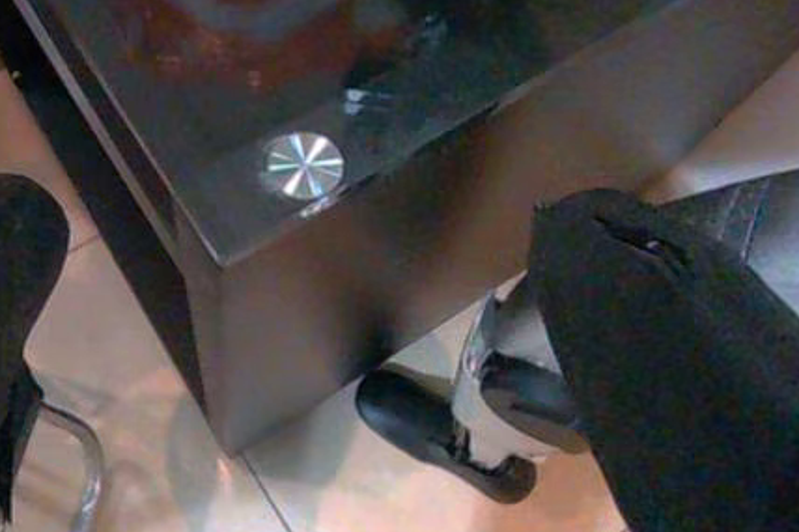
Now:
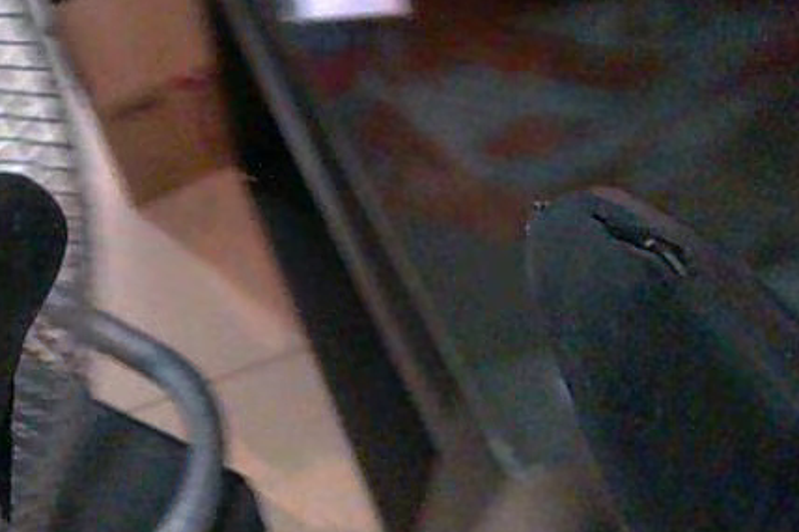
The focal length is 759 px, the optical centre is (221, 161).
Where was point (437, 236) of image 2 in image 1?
[142, 57]
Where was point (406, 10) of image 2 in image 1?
out of view
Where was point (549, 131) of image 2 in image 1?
out of view
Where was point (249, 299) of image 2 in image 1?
hidden
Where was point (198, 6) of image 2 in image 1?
out of view
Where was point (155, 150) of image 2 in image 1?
out of view
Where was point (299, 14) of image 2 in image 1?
out of view
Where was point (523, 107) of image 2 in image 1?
out of view
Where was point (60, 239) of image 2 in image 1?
on the gripper
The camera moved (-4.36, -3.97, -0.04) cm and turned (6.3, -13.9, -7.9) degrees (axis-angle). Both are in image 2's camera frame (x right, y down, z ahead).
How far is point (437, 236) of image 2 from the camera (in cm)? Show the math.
Match in image 1: (142, 57)
Lens distortion: small
Corrected for the turn = (142, 57) rotated by (-6.3, 13.9, 7.9) degrees = (336, 144)
Disparity in x = 336 - 437 = -101 px
Pixels from centre = 336 - 221 = 115 px
Depth = (focal length * move right - pixels from centre * move ahead) / disparity = (759 * (-4.36) - 115 * (-0.04)) / (-101) = (-3309.24 - (-4.6)) / (-101) = -3304.64 / (-101) = 32.7 cm
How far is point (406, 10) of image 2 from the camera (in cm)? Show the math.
Match in image 1: out of view, so can't triangulate
Depth: about 40.0 cm
